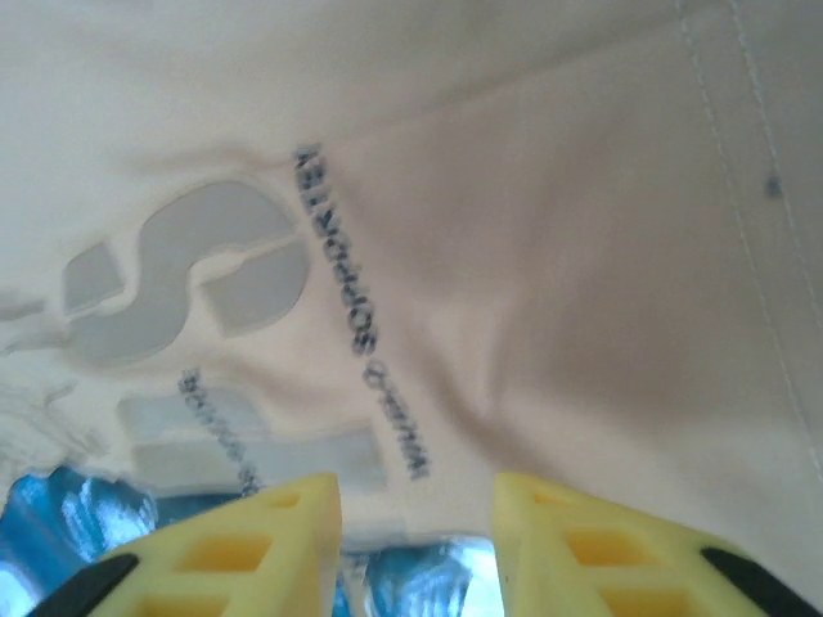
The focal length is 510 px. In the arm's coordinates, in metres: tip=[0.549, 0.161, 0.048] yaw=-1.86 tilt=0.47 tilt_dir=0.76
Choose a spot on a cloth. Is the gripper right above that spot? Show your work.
Cloth: pixel (556, 279)
Where the gripper would land: (460, 435)
Offset right in the picture ≈ 0.020 m
Offset up in the picture ≈ 0.038 m
Picture right, in the arm's axes = (cos(yaw), sin(yaw)) = (cos(-1.86), sin(-1.86)) = (-0.285, -0.958)
Picture up, in the arm's axes = (-sin(yaw), cos(yaw)) = (0.958, -0.285)
Move = offset right × picture right + offset up × picture up = 0.020 × (-0.285, -0.958) + 0.038 × (0.958, -0.285) = (0.031, -0.030) m
Target = tip + move = (0.549, 0.161) + (0.031, -0.030) = (0.580, 0.131) m
Distance to move = √(0.031² + (-0.030)²) = 0.043 m
Lined up (within 0.02 m)? 0.043 ≥ 0.02, so no
